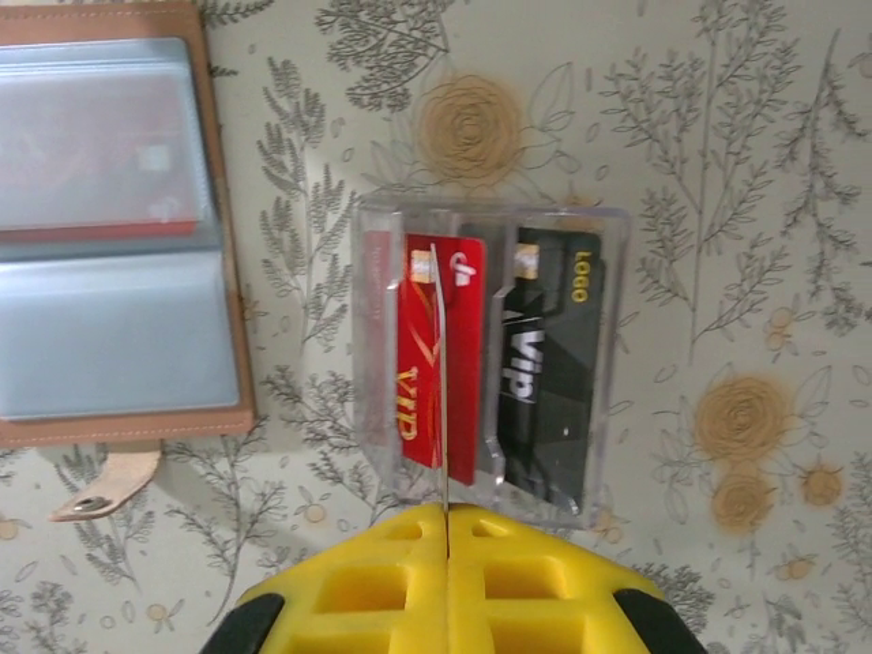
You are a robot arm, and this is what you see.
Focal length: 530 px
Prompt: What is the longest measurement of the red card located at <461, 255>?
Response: 3.2 in

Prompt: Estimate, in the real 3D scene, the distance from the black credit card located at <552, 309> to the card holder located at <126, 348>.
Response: 6.3 in

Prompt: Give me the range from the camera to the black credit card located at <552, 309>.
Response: 6.6 in

